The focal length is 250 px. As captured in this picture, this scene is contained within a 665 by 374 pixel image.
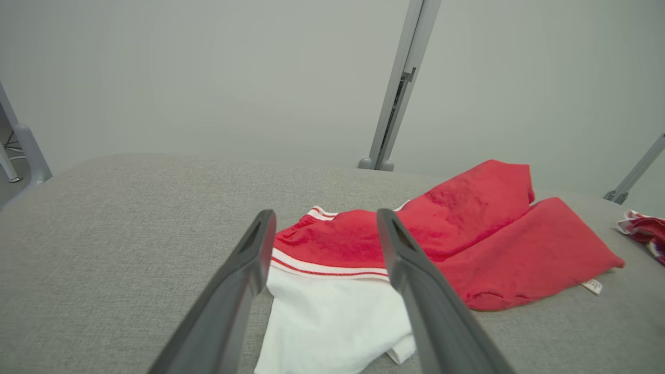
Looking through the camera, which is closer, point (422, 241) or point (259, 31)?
point (422, 241)

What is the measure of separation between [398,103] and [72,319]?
2.394 ft

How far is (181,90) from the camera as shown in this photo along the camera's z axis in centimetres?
62.5

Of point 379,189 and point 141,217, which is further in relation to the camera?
point 379,189

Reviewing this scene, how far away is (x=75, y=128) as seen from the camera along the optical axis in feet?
2.13

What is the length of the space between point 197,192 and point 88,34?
0.57 meters

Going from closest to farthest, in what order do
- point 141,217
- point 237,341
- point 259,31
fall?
point 237,341 → point 141,217 → point 259,31

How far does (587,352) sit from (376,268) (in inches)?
7.66

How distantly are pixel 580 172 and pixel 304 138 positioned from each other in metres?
0.98

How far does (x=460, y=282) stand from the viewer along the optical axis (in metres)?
0.21

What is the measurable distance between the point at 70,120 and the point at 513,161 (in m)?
1.30

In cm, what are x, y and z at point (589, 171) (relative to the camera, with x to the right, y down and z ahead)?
(92.1, -9.7, 87.5)

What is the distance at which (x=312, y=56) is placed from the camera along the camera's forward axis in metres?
0.61

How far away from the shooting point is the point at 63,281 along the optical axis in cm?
19.1

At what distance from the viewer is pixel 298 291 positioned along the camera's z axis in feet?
0.64

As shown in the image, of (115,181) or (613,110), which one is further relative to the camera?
(613,110)

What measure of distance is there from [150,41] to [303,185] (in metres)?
0.54

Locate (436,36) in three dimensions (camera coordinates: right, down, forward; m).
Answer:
(0.252, -0.390, 0.604)

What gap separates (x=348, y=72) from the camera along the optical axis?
0.64m

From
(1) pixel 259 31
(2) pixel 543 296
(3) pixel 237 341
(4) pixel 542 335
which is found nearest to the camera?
(3) pixel 237 341

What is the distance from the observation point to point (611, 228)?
15.54 inches

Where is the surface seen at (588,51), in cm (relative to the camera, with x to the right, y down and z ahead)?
(68.9, -39.6, 64.3)

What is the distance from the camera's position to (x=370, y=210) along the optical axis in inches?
12.63
